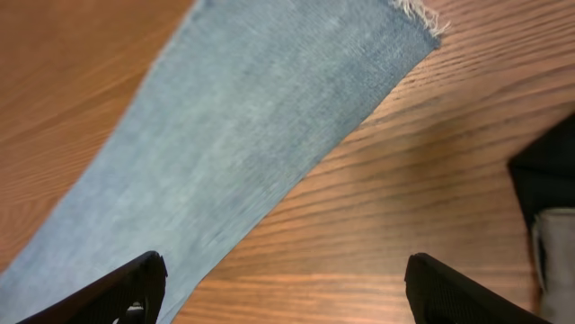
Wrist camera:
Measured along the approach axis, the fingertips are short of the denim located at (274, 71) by 16.4 centimeters.
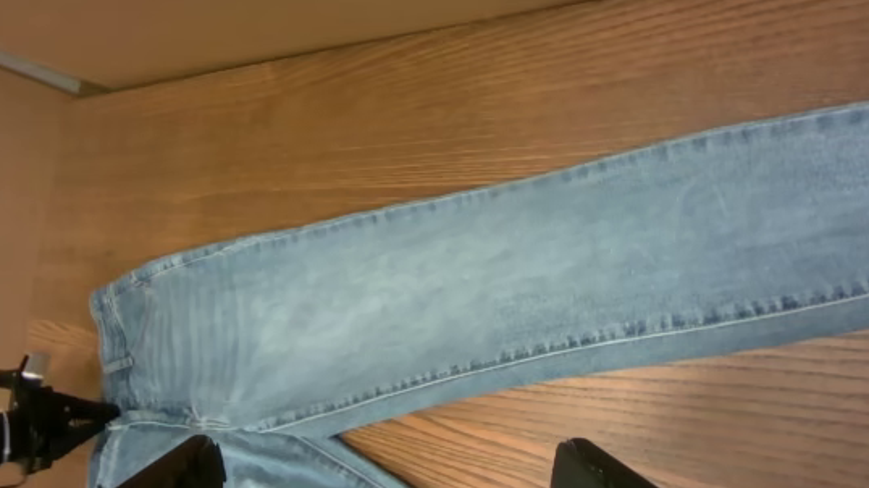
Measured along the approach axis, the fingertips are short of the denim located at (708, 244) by 28.2 centimeters.
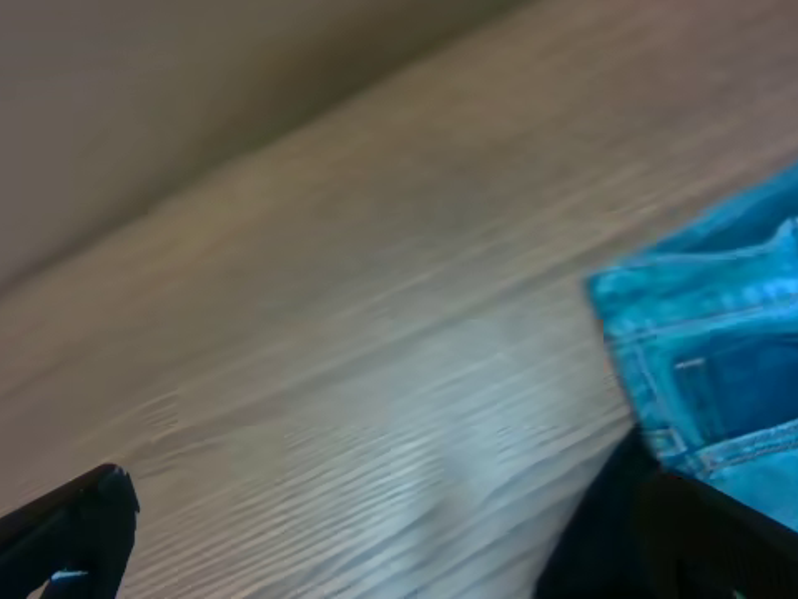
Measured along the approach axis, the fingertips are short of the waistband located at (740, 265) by 18.0 centimeters.
